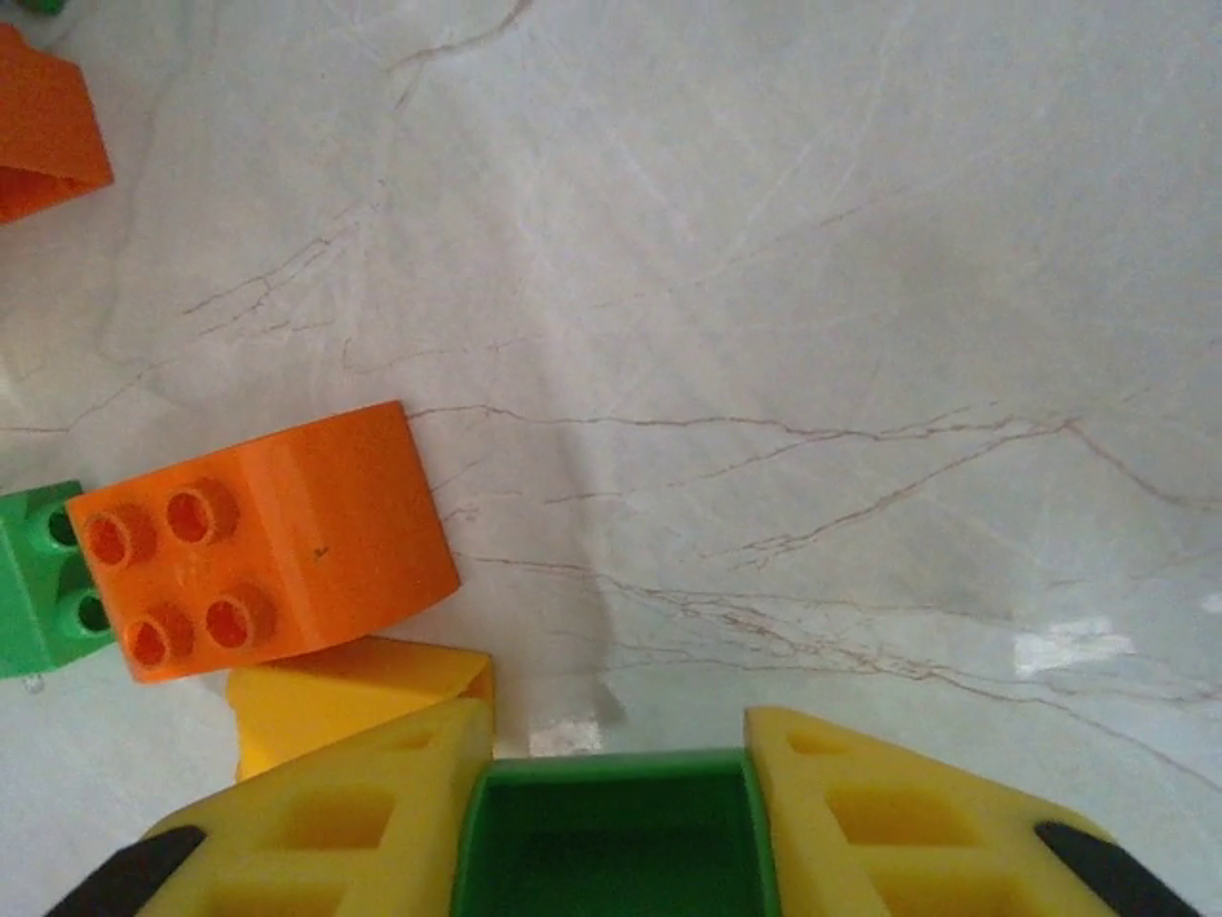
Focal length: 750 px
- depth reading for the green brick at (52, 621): 130 millimeters
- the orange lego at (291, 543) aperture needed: 31 millimeters
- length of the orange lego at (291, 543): 54 millimeters
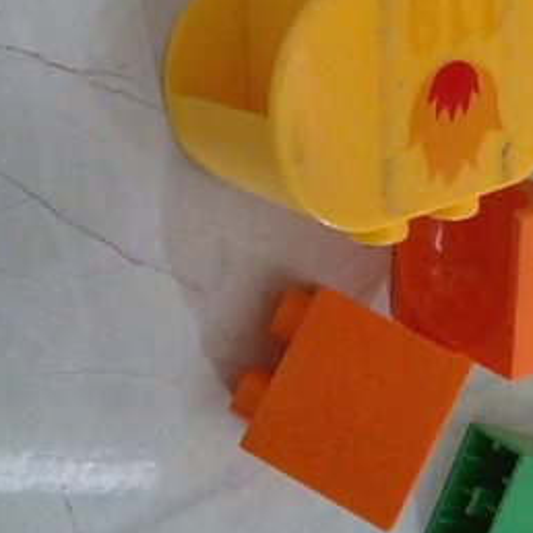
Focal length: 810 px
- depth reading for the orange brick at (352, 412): 136 millimeters
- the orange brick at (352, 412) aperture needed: 28 millimeters
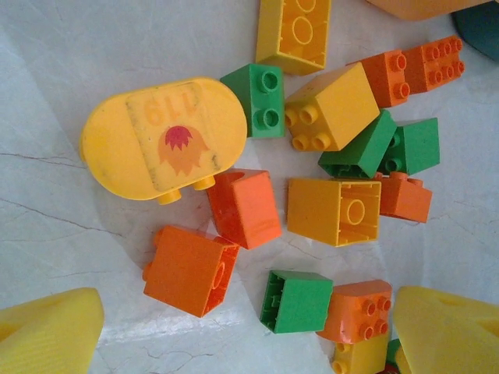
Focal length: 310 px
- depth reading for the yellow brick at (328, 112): 152 millimeters
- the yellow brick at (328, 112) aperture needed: 48 millimeters
